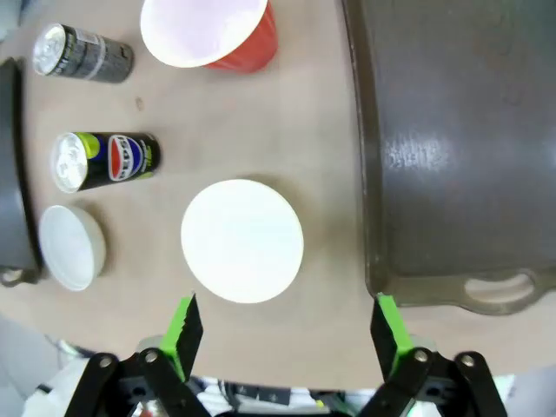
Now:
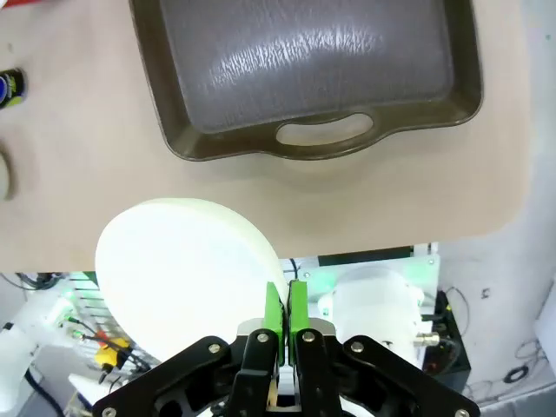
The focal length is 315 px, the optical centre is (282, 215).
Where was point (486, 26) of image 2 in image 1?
out of view
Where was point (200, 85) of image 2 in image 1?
[405, 230]
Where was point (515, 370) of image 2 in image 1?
out of view
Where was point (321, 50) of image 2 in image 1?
[512, 218]
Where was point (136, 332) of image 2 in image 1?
out of view
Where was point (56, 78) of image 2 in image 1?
[214, 168]
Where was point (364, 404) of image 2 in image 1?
on the gripper
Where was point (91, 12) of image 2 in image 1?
[284, 108]
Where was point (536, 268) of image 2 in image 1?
out of view
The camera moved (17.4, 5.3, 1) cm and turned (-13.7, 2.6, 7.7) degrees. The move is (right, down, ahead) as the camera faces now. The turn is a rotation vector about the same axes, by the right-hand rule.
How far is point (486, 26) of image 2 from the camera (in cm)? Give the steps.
Match in image 1: out of view, so can't triangulate
Estimated depth ≈ 20.3 cm
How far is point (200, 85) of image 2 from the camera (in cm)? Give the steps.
Match in image 1: (405, 230)
Lens distortion: too large to triangulate
Estimated depth ≈ 26.8 cm
